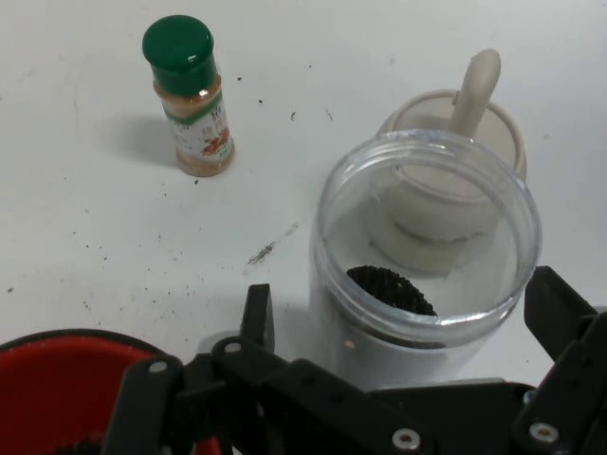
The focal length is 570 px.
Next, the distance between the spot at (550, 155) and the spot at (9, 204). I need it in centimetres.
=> 35.2 centimeters
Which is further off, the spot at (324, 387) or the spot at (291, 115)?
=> the spot at (291, 115)
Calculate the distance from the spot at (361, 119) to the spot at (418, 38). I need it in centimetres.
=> 9.1 centimeters
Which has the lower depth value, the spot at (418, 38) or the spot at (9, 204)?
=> the spot at (9, 204)
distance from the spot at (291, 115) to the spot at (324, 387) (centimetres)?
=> 31.1 centimeters
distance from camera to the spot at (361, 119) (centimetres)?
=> 40.0 centimeters
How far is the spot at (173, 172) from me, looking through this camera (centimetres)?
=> 37.8 centimeters
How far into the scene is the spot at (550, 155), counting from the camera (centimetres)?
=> 38.6 centimeters
